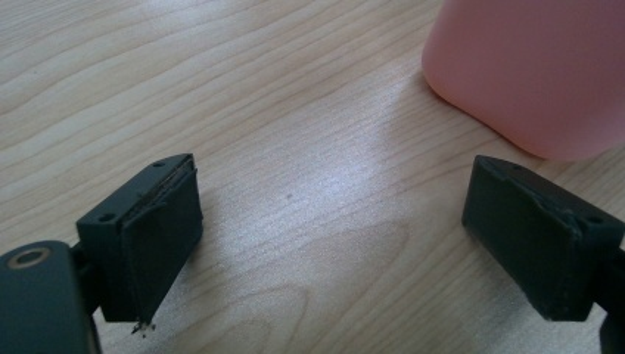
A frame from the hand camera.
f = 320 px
1. is the spot at (596, 179) further away than 7 cm from cam
yep
2. how far between the spot at (267, 157) and the spot at (154, 270)
A rough figure will do.
5 cm
3. Need to know the nearer one: the spot at (267, 157) or the spot at (154, 270).
the spot at (154, 270)
4. Give the depth of the spot at (385, 255) relative to the camera. A rough figure will do.
10 cm
5. Checking: how far is the spot at (453, 75) from my camera right now? A rough figure will do.
11 cm
6. 21 cm — is the spot at (257, 279) closer than that to the camera?
yep
